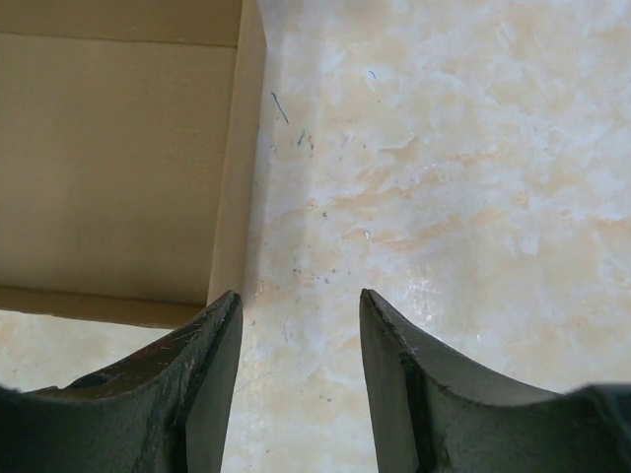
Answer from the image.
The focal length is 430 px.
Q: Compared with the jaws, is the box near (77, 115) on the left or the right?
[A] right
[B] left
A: B
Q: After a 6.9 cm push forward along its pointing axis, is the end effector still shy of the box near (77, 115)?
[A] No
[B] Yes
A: B
